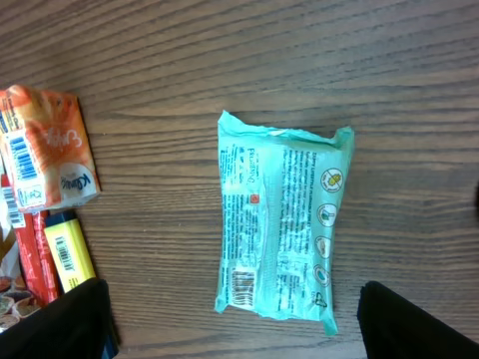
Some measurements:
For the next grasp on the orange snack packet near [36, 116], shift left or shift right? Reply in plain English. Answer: To reach the orange snack packet near [36, 116], the hand has to go left.
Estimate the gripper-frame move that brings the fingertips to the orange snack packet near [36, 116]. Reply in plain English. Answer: In the end effector's own frame, reaching the orange snack packet near [36, 116] takes a move of 12.2 cm to the left, 2.5 cm up and 11.9 cm forward.
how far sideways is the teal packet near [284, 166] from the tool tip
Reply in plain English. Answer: Relative to the jaws, the side-to-side position of the teal packet near [284, 166] is 2.6 cm to the right.
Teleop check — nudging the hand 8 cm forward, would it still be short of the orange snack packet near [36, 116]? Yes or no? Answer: yes
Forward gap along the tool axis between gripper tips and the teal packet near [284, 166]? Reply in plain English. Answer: The axial distance from the jaws to the teal packet near [284, 166] is 9.5 cm.
